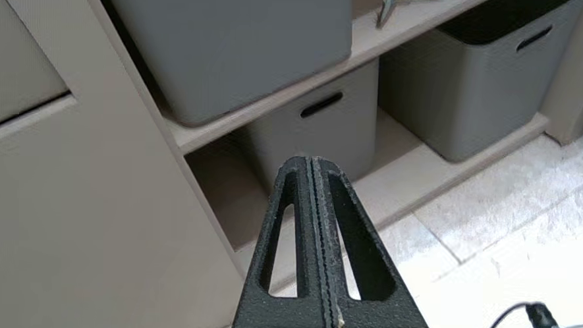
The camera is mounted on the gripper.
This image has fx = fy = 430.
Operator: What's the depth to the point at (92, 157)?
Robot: 42.4cm
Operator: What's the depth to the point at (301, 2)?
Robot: 45.4cm
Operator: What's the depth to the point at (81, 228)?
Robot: 47.5cm
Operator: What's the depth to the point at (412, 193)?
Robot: 90.9cm
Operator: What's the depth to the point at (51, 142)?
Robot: 39.2cm
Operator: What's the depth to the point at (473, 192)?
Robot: 93.2cm
